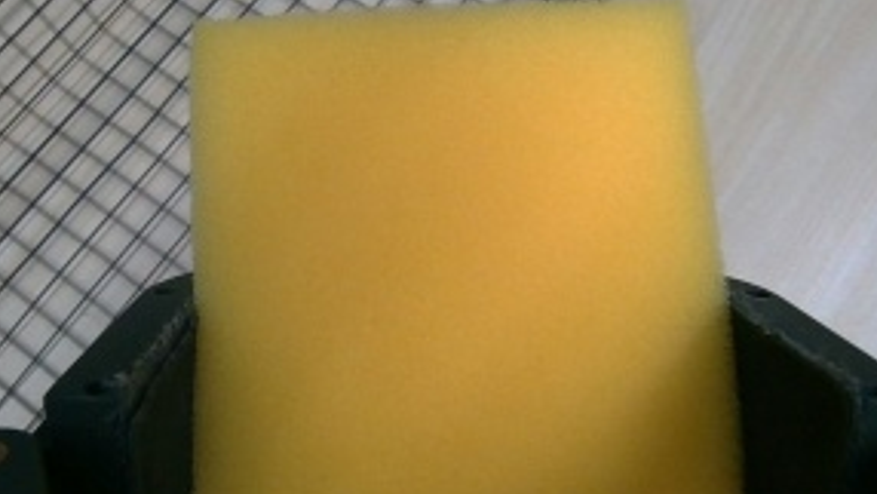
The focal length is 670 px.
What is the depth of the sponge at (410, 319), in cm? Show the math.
Physical size ≈ 6.5 cm
Edges: (201, 321), (725, 317)
Size in pixels = √((725 − 201)² + (321 − 317)²) = 524 px
Distance from the camera = focal length × physical size ÷ size in pixels = 670 × 6.5 ÷ 524 = 8.3 cm
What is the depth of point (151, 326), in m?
0.077
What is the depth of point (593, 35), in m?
0.084
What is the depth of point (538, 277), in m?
0.080
